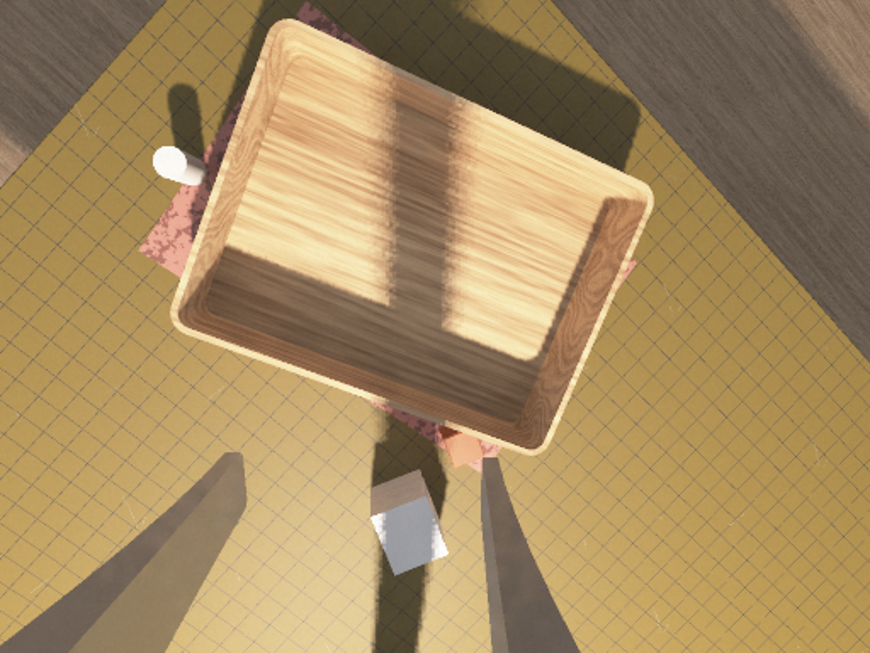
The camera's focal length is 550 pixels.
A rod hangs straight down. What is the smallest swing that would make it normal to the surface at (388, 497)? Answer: ~90°
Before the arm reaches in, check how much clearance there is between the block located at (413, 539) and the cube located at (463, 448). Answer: ~3.1 centimeters
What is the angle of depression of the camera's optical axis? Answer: ~79°
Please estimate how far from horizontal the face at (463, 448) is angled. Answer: ~0°
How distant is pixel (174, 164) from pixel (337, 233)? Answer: ~13.5 centimeters
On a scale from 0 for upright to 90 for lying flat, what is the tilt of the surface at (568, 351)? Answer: ~0°
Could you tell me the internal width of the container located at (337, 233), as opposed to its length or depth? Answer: ~22.7 centimeters
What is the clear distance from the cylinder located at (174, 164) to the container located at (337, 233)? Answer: ~2.9 centimeters
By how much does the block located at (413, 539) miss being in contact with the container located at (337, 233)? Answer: ~6.8 centimeters
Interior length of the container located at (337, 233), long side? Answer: ~30.3 centimeters
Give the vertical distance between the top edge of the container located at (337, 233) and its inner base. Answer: ~7.1 centimeters
